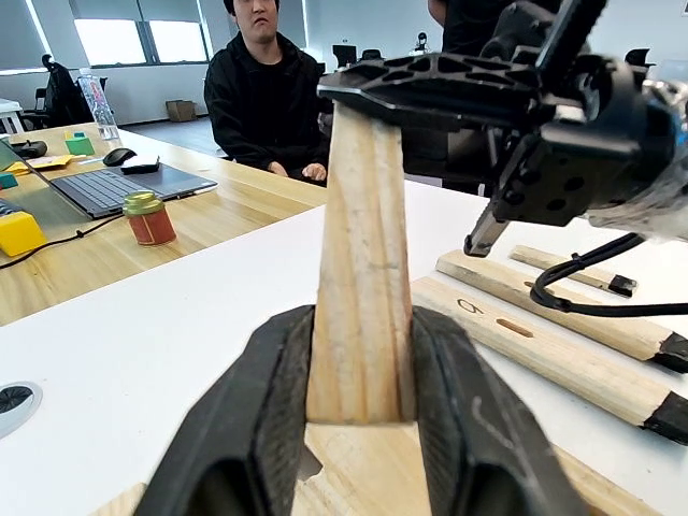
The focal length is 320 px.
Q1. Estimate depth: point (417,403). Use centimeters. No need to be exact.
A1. Looking through the camera, point (417,403) is about 8 centimeters away.

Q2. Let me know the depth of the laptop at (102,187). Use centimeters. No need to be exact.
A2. In this image, the depth of the laptop at (102,187) is roughly 69 centimeters.

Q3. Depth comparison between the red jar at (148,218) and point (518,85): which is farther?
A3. Of the red jar at (148,218) and point (518,85), the one with the larger depth is the red jar at (148,218).

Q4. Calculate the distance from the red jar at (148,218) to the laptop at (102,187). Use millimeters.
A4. Measured point to point, the red jar at (148,218) and the laptop at (102,187) are 330 millimeters apart.

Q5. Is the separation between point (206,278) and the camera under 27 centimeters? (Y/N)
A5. N

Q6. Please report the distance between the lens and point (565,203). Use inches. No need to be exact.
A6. Relative to the camera, point (565,203) sits at a depth of 6 inches.

